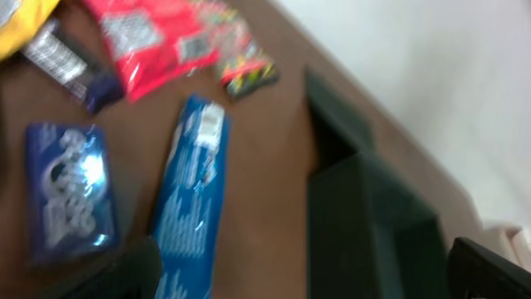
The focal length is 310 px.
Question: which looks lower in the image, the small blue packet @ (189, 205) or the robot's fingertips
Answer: In the image, the robot's fingertips appear lower than the small blue packet @ (189, 205).

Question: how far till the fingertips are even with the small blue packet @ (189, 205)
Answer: About 9.6 centimeters.

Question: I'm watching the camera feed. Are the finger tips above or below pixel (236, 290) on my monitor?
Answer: The finger tips appear above pixel (236, 290) in the photo.

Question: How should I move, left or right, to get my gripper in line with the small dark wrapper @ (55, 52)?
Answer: Left, as far as I can tell.

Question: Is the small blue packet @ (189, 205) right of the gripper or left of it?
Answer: The answer is left.

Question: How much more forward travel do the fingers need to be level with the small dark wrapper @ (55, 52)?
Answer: 14.0 centimeters from the fingertips.

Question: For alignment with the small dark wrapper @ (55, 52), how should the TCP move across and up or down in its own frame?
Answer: It's 16.4 centimeters to the left and 3.6 centimeters up in the gripper's frame.

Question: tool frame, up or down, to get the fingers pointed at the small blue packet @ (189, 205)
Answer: In the gripper frame, the vertical direction toward the small blue packet @ (189, 205) is down.

